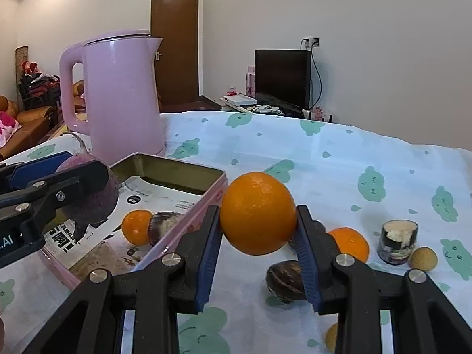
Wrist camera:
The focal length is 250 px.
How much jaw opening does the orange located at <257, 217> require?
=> 3.4 cm.
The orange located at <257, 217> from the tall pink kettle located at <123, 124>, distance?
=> 34.0 cm.
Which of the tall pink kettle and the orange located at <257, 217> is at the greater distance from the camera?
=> The tall pink kettle.
